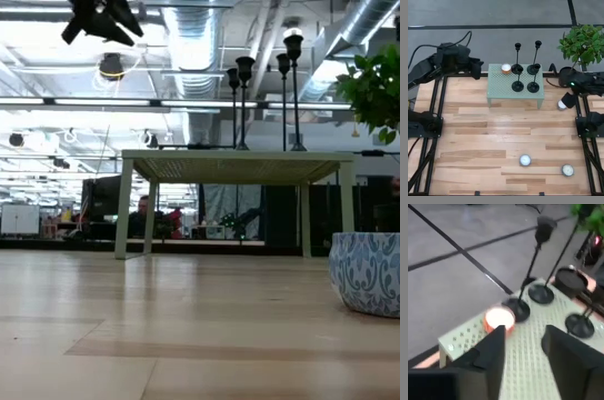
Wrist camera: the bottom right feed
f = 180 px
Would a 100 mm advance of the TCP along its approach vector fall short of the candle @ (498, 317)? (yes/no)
Yes
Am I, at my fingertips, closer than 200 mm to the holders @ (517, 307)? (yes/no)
No
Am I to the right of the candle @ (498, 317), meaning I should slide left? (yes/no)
Yes
